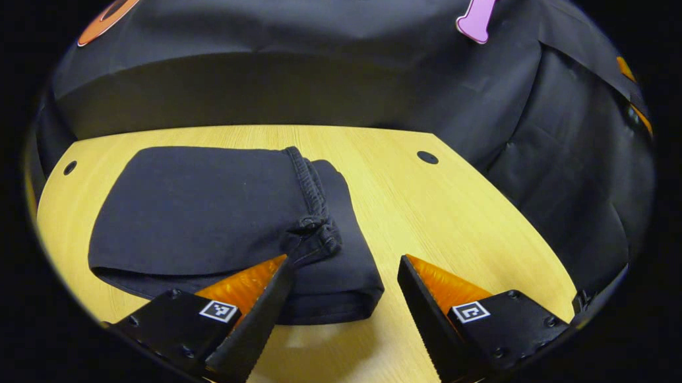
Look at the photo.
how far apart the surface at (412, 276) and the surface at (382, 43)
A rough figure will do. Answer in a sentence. The surface at (412, 276) and the surface at (382, 43) sit about 40 centimeters from each other.
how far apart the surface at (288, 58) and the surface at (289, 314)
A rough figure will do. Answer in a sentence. The surface at (288, 58) and the surface at (289, 314) sit about 39 centimeters from each other.
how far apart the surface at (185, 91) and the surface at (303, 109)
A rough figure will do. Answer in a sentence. The surface at (185, 91) and the surface at (303, 109) sit about 24 centimeters from each other.
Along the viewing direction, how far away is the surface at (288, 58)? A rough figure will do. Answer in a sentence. From the viewpoint of this photo, the surface at (288, 58) is 28 centimeters away.
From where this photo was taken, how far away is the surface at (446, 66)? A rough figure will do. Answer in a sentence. The camera is separated from the surface at (446, 66) by 34 centimeters.
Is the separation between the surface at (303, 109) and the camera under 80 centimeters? yep
